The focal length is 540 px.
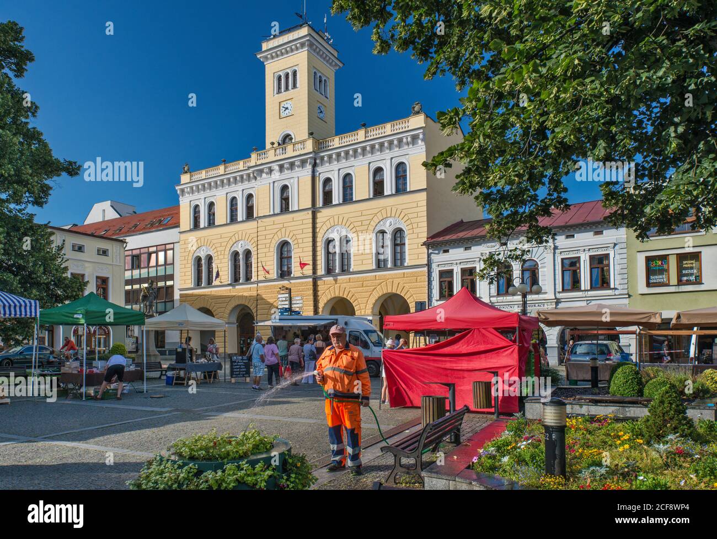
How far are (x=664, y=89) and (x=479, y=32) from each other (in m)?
4.03

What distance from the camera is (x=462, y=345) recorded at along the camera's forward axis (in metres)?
12.4

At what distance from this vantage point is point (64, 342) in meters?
36.7

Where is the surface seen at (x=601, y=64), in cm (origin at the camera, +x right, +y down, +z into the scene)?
(357, -302, 791)

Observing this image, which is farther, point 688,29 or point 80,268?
point 80,268

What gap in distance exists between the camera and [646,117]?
9172mm

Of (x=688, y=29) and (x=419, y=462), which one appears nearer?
(x=419, y=462)

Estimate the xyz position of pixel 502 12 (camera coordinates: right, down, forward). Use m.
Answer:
(2.26, -4.04, 8.46)

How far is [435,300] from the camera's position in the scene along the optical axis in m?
32.4

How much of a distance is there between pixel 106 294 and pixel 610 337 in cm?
3537

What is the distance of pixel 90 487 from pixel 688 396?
1068cm

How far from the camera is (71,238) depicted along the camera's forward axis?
39.3m

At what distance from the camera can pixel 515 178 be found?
29.7 feet

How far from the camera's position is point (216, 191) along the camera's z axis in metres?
43.1

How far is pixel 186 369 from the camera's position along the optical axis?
19125 millimetres

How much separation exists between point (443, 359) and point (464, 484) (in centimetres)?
721

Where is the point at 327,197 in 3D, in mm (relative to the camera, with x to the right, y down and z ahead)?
(-2154, -5044, 37844)

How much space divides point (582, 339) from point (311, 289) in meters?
17.4

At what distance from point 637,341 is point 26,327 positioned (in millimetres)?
25280

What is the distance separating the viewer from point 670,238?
2616 cm
